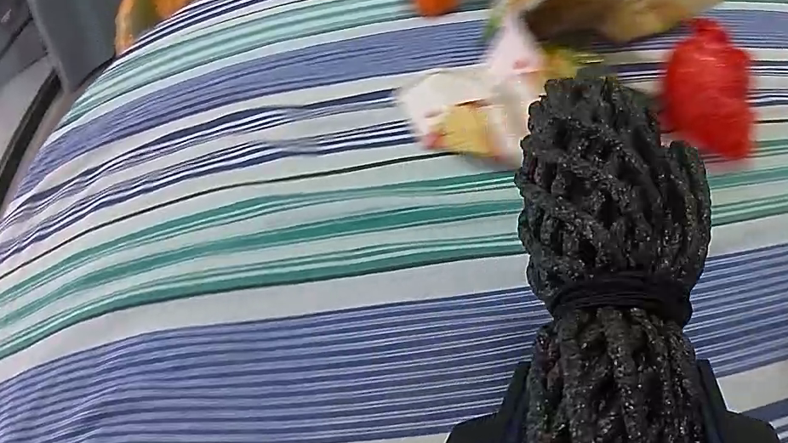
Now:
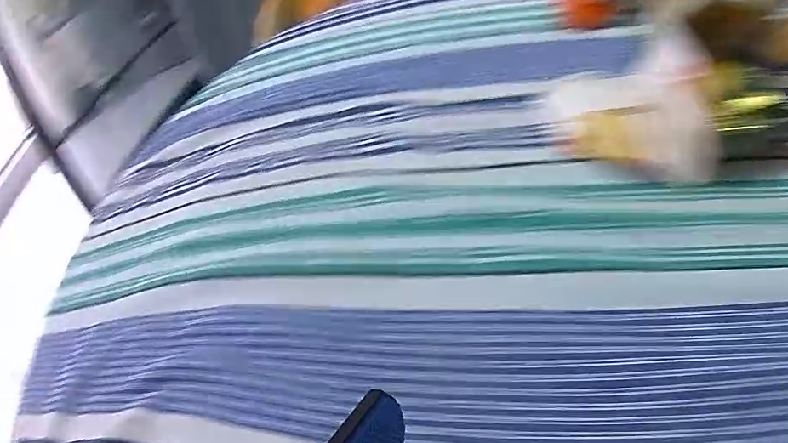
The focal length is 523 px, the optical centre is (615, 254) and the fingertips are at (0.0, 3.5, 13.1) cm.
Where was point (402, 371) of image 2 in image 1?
[315, 370]
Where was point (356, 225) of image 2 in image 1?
[246, 238]
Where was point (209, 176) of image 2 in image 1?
[97, 201]
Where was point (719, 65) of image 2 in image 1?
[565, 50]
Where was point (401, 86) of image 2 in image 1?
[268, 88]
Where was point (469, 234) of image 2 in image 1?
[351, 235]
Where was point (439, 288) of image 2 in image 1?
[332, 290]
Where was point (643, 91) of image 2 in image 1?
[496, 83]
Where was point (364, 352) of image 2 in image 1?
[277, 358]
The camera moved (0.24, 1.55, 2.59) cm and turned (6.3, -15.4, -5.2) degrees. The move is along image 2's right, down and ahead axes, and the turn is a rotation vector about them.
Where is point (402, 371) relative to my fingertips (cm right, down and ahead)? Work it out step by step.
Match in image 1: (315, 370)
Lens distortion: too large to triangulate
Depth by eye ≈ 15.3 cm
Right of the camera ≈ -6.7 cm
Down from the camera ≈ 3.7 cm
Offset = (right, down, depth) - fingertips = (-6.7, 3.7, 15.3) - (0.0, 3.5, 13.1) = (-6.7, 0.2, 2.2) cm
Between the fingers? no
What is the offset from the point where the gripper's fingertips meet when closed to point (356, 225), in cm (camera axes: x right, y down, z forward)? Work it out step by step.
Match in image 1: (246, 238)
Lens distortion: too large to triangulate
Depth by eye ≈ 19.8 cm
Right of the camera ≈ -10.8 cm
Down from the camera ≈ -1.2 cm
Offset = (right, down, depth) - fingertips = (-10.8, -1.2, 19.8) - (0.0, 3.5, 13.1) = (-10.8, -4.7, 6.7) cm
Between the fingers? no
